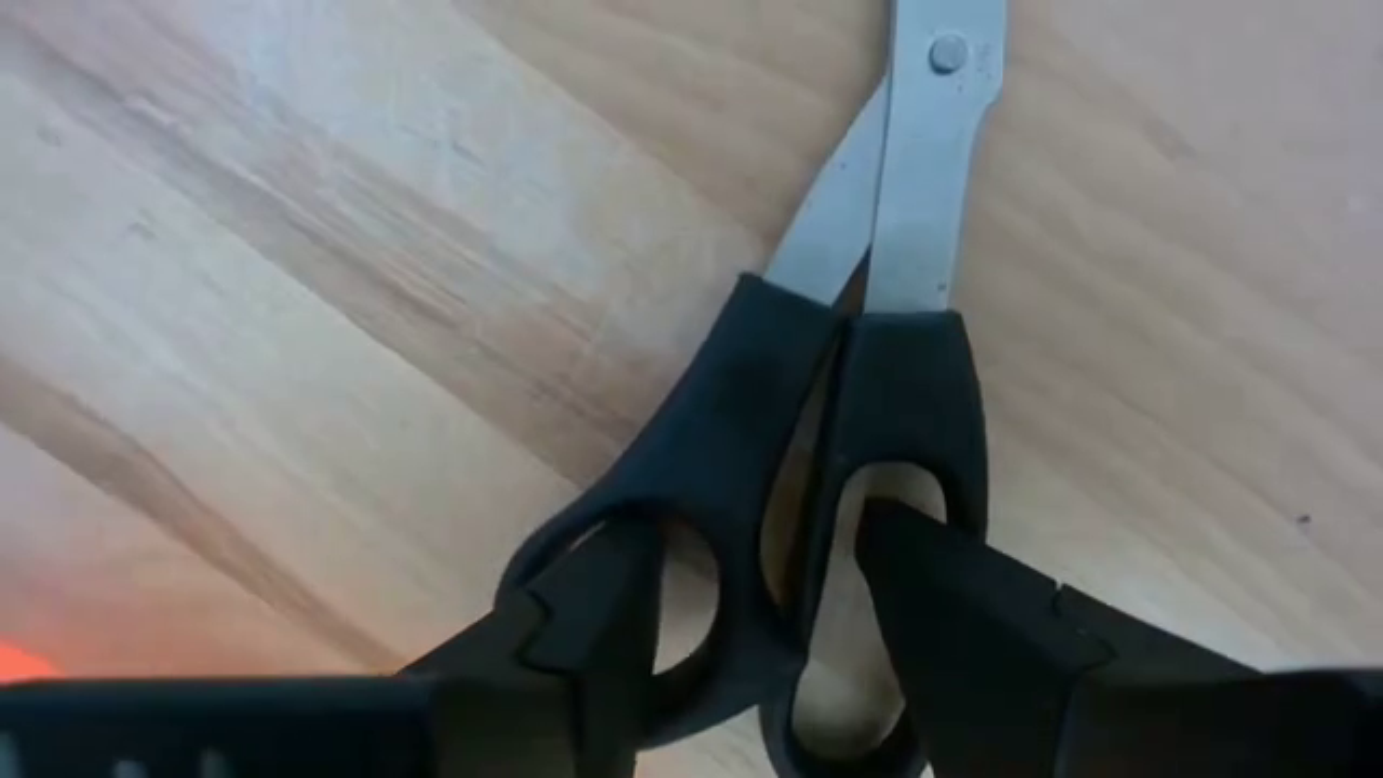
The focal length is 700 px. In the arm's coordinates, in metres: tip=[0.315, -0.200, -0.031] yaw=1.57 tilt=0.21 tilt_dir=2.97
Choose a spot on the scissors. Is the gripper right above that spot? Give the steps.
Scissors: at (867, 370)
Spot straight below the gripper: (761, 518)
Gap right in the picture ≈ 0.011 m
Gap up in the picture ≈ 0.025 m
Picture right, in the arm's axes = (cos(yaw), sin(yaw)) = (cos(1.57), sin(1.57)) = (0.001, 1.000)
Picture up, in the arm's axes = (-sin(yaw), cos(yaw)) = (-1.000, 0.001)
Move = gap right × picture right + gap up × picture up = 0.011 × (0.001, 1.000) + 0.025 × (-1.000, 0.001) = (-0.025, 0.011) m
Goal = tip + move = (0.315, -0.200) + (-0.025, 0.011) = (0.290, -0.189) m
Length of the move = √((-0.025)² + 0.011²) = 0.027 m
Lined up (within 0.02 m)? 0.027 ≥ 0.02, so no
